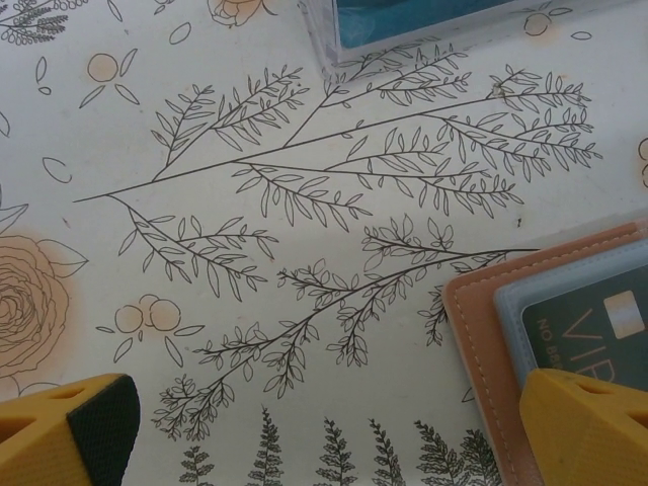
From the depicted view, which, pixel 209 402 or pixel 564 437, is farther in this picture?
pixel 209 402

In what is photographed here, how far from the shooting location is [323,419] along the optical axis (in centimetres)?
11.3

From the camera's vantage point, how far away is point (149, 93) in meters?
0.120

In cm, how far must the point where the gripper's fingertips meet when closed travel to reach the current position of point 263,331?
2.9

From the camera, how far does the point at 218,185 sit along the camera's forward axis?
0.118 m

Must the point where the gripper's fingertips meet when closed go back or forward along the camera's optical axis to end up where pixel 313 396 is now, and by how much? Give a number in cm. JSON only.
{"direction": "forward", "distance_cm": 2.0}

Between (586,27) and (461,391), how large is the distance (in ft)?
0.381

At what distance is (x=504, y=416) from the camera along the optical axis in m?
0.110

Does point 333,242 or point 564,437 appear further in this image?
point 333,242

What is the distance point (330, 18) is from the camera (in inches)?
4.11

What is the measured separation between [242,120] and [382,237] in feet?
0.178

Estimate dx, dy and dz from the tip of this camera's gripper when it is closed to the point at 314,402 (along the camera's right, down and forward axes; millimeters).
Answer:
(-3, 10, 20)

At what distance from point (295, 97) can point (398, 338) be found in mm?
78

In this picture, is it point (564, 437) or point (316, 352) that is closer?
point (564, 437)

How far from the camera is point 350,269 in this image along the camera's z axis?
0.380 feet

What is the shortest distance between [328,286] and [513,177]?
0.209 ft

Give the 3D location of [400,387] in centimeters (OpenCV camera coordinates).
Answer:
(2.3, 4.1, 11.3)

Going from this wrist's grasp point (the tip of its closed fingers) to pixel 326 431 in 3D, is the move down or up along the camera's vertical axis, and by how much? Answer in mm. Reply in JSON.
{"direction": "down", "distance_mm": 19}

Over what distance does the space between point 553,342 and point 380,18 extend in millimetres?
97

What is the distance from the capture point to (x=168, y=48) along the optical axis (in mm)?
121

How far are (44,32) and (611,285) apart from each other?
0.590 feet

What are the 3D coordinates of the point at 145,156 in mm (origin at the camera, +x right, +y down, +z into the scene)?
(-52, -26, 119)

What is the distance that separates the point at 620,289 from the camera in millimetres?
104

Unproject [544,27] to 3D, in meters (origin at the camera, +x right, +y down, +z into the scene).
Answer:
(0.069, -0.066, 0.121)

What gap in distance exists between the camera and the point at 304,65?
0.395ft
